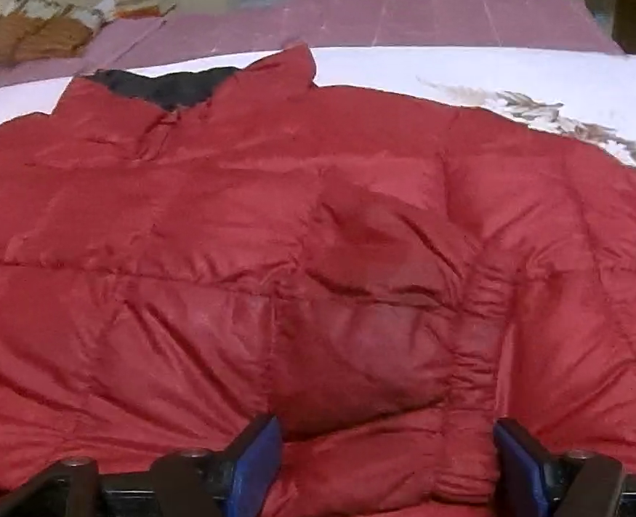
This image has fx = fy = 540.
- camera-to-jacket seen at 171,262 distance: 21.0 cm
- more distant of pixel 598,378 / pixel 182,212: pixel 182,212
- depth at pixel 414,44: 121.5 cm
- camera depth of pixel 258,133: 30.4 cm
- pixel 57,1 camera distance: 175.3 cm
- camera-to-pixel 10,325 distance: 18.8 cm
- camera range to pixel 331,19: 141.6 cm
